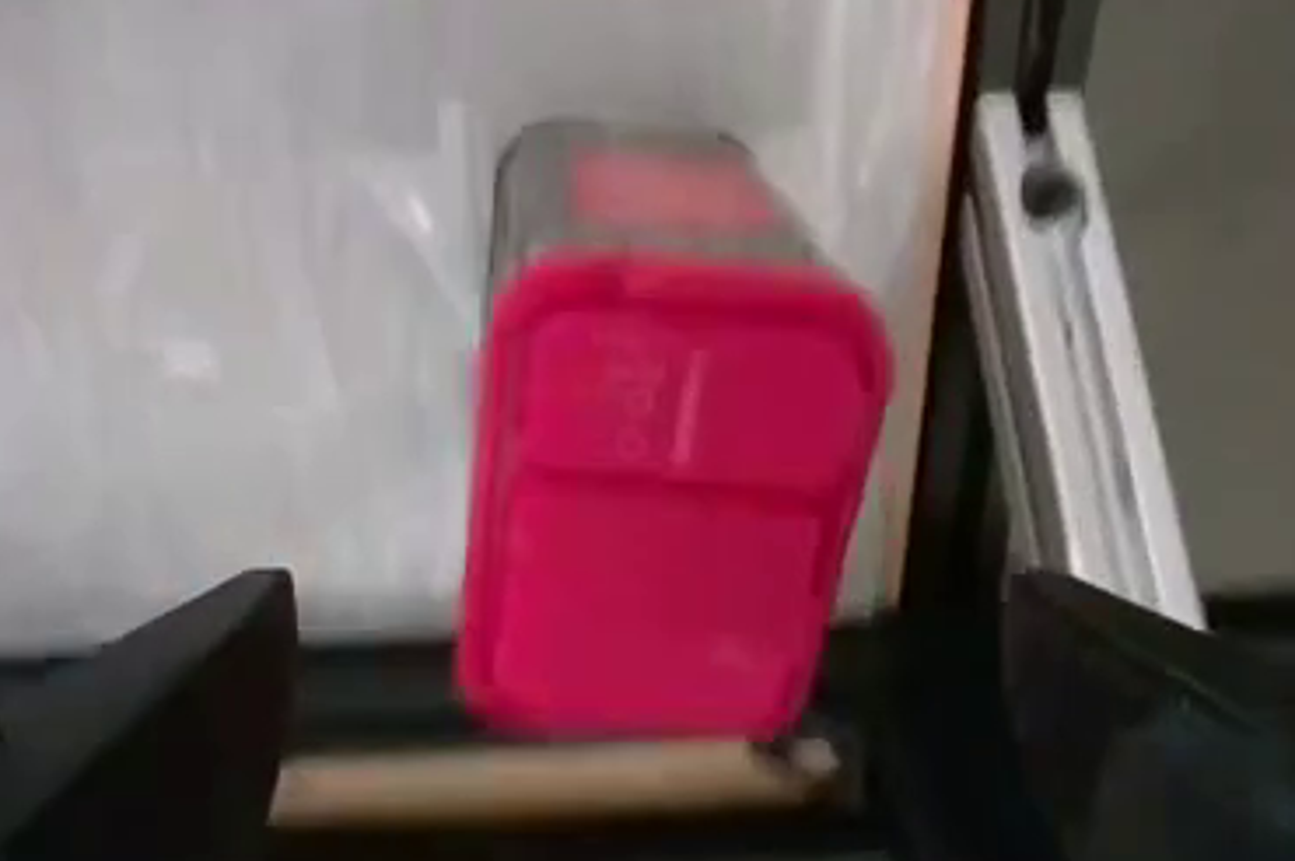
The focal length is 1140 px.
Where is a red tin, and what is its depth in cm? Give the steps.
Pixel: (663, 495)
Endpoints: (475, 421), (873, 456)
Size in pixels = sqrt((873 - 475)^2 + (456 - 421)^2) = 400 px
True size ≈ 5.0 cm
Distance = focal length * true size / size in pixels = 1140 * 5.0 / 400 = 14.2 cm
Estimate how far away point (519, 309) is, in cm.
13.5
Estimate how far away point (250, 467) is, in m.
0.23
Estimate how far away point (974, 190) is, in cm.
21.6
